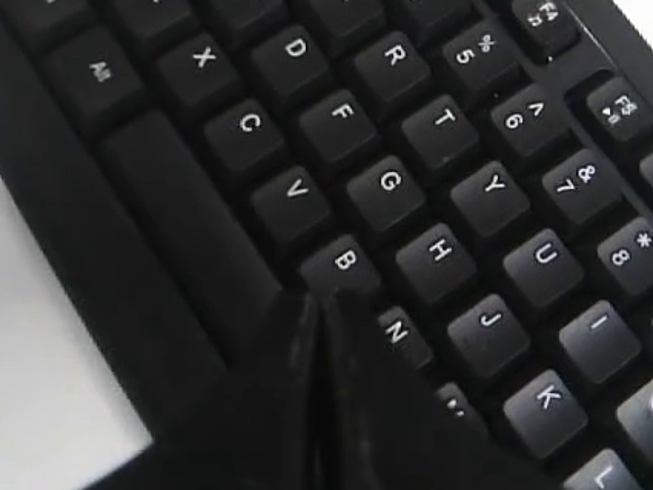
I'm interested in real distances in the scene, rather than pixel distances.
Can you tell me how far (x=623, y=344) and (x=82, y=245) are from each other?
0.118 m

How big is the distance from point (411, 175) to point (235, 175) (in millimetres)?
39

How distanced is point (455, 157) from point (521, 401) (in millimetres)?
53

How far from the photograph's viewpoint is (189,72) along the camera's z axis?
16.7cm

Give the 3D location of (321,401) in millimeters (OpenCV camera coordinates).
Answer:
(-1, 21, 104)

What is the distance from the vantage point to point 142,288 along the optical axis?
16.3 cm

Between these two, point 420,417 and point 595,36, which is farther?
point 595,36

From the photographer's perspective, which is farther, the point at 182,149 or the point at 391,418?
the point at 182,149

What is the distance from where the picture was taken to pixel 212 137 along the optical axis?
165mm

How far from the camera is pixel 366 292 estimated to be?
6.39 inches

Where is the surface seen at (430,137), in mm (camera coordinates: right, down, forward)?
(24, -24, 169)

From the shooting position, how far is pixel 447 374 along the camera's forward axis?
0.163 m

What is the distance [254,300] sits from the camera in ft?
0.528

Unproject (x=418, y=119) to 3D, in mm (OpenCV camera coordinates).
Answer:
(21, -28, 170)

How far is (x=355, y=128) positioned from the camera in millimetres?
168

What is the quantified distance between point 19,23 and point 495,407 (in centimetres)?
13.3

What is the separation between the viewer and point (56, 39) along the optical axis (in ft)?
0.551

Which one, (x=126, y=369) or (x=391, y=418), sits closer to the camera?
(x=391, y=418)

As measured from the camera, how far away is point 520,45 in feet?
0.584

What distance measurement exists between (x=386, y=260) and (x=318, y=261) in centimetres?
1.5
